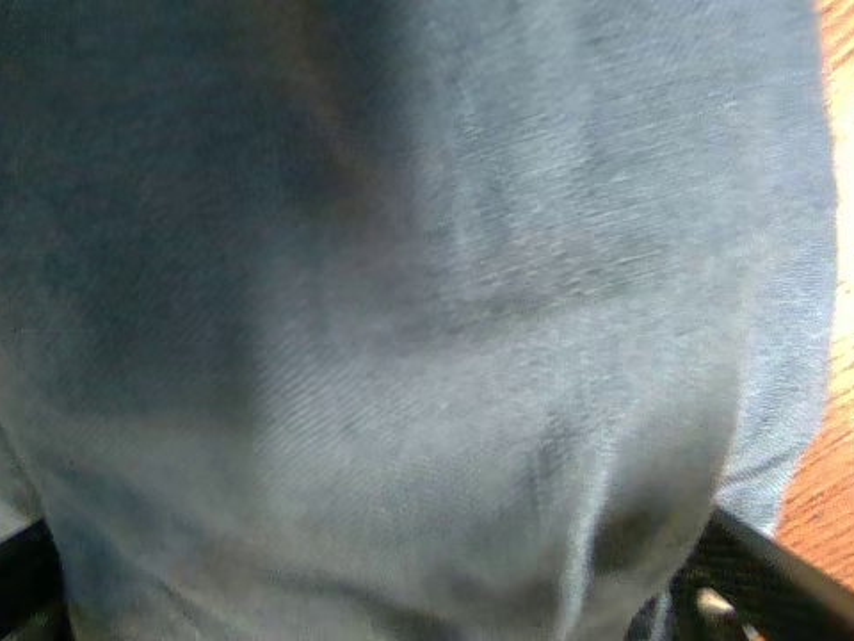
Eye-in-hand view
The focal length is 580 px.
Aiming the tool tip at the garment located at (x=376, y=406) without moving forward requires 2 mm right and 31 mm up.
